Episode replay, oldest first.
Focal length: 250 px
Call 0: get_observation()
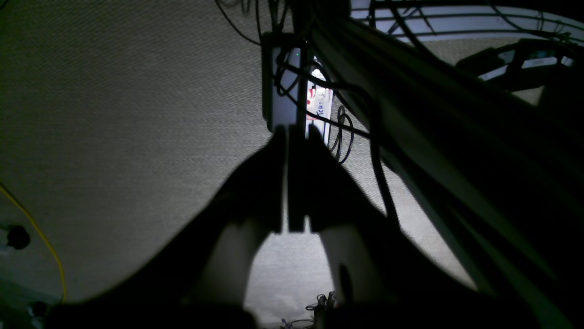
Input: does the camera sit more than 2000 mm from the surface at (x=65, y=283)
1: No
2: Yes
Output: 1
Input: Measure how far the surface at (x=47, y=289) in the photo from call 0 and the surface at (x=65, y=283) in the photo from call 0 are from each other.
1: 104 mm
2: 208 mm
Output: 1
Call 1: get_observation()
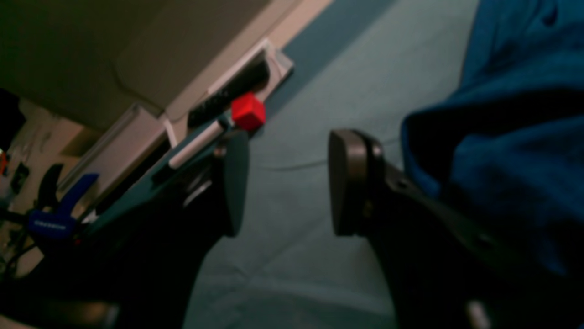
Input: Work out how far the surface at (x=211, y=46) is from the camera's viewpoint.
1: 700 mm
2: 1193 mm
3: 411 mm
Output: 3
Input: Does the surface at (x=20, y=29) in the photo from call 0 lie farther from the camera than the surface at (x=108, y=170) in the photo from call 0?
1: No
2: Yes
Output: 1
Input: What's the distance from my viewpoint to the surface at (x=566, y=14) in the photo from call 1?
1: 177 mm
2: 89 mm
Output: 1
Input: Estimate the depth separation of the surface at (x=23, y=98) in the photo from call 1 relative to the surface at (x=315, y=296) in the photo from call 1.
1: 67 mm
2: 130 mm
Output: 2
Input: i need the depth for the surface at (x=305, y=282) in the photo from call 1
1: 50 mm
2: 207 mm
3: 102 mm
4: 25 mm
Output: 2
